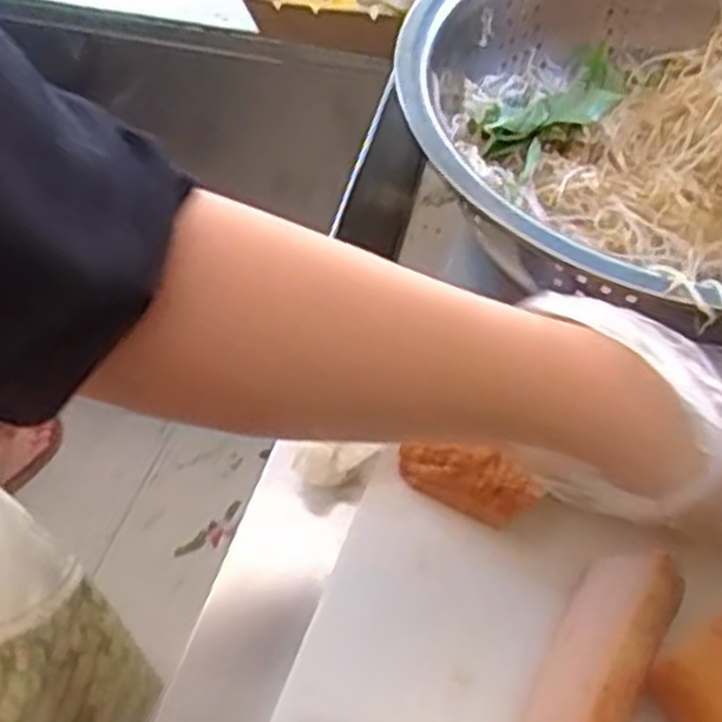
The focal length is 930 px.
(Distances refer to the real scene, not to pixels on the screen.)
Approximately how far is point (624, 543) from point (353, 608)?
136mm

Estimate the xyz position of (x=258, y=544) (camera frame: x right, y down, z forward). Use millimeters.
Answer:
(-57, 105, 568)

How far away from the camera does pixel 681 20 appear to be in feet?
2.172

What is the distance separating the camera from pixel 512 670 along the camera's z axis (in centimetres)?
44.2

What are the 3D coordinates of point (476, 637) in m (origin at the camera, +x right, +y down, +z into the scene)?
(0.055, 0.129, 0.454)

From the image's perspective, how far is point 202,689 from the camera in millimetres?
585

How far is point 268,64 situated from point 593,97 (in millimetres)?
373

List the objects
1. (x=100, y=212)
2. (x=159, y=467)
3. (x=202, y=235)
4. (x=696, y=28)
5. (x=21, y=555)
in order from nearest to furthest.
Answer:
1. (x=100, y=212)
2. (x=202, y=235)
3. (x=21, y=555)
4. (x=696, y=28)
5. (x=159, y=467)

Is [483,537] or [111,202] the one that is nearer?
[111,202]

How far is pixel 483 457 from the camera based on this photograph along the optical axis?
18.61 inches

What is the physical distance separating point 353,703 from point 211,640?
15.2 cm

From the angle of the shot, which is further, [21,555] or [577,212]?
[577,212]

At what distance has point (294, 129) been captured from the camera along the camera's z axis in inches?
35.28

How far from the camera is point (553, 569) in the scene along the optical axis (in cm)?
47.1

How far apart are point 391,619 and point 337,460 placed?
0.089m

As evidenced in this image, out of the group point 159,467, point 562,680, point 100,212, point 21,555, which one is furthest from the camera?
point 159,467

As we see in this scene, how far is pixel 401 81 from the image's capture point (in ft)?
1.722

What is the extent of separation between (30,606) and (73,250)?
220mm

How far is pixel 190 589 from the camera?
1.348 m

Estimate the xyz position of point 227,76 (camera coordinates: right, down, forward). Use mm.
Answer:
(-128, -273, 887)

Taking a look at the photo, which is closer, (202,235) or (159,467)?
(202,235)

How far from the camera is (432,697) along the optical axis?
44.3 centimetres

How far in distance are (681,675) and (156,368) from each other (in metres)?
0.249
